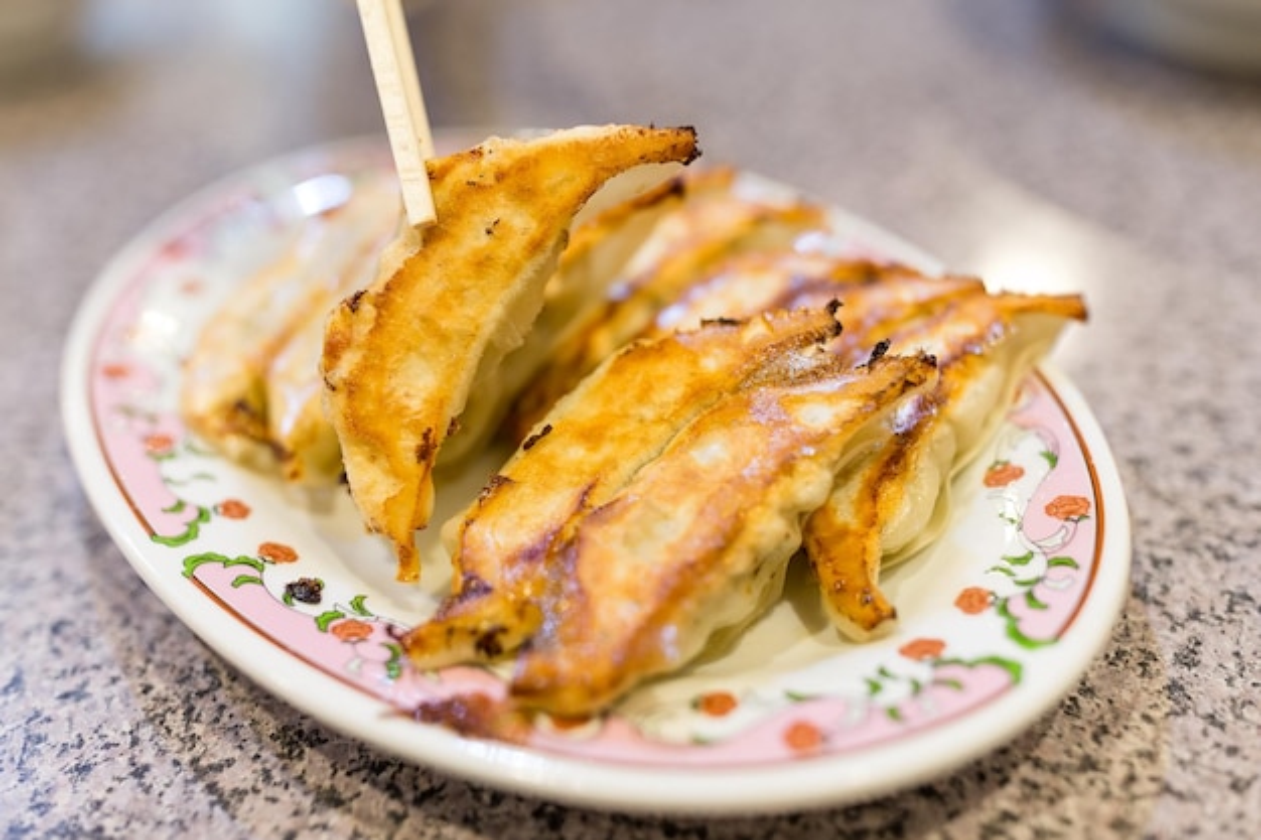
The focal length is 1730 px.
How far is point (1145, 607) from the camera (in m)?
0.38
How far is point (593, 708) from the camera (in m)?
0.31
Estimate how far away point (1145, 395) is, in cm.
46.4
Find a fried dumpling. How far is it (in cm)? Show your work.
Location: (657, 510)
Edges: (419, 663), (919, 357)
Apparent size = √((919 − 419)² + (663 − 357)²) = 586 px
Actual size ≈ 11.2 cm
Depth = focal length × actual size / apparent size = 1730 × 11.2 / 586 = 33.1 cm
